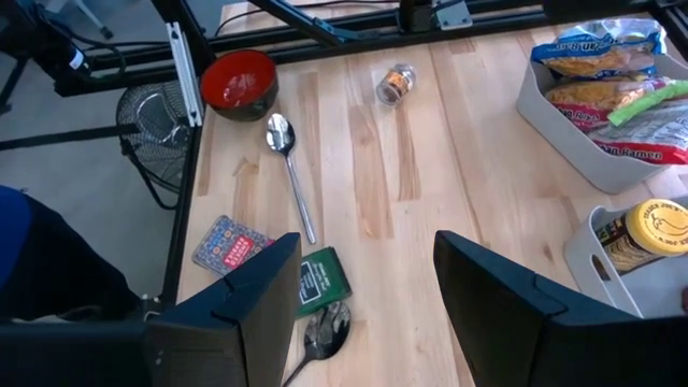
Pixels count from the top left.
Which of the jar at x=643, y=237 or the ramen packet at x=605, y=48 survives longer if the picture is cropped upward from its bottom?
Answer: the ramen packet
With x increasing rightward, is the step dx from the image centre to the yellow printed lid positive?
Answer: yes
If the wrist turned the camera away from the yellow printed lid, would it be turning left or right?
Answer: left
